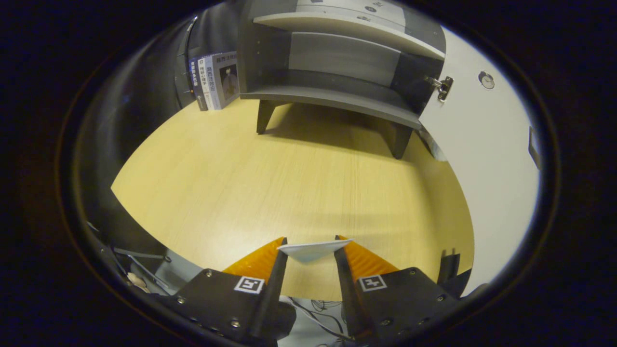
Input: depth check: the pale wooden counter located at 270,178 vs the grey cabinet located at 337,72, which is farther
Output: the grey cabinet
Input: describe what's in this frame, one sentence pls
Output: A fisheye view over a pale wooden table with a grey open-fronted cabinet on legs, some books to the left, and a two-finger gripper with orange pads in the foreground.
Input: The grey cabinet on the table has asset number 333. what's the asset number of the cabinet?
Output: The cabinet's asset number is 333.
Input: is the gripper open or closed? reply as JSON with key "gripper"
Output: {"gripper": "open"}
